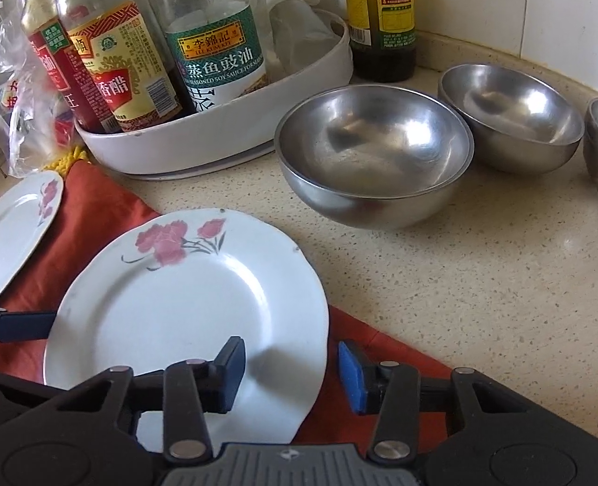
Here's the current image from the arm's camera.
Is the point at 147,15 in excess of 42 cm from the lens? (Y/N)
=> N
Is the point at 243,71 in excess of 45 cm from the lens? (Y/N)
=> N
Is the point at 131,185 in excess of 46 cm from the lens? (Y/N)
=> N
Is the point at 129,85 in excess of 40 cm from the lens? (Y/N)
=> N
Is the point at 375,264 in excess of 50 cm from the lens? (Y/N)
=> N
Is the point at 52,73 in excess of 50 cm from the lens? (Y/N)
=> N
